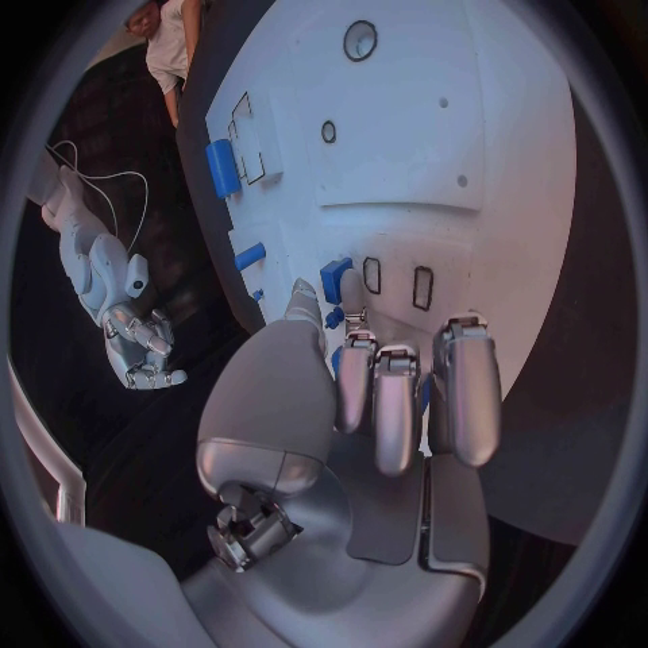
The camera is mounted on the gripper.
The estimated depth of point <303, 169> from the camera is 13.2 cm.
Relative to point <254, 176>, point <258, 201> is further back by 5.3 cm.
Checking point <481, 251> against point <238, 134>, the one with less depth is point <481, 251>.
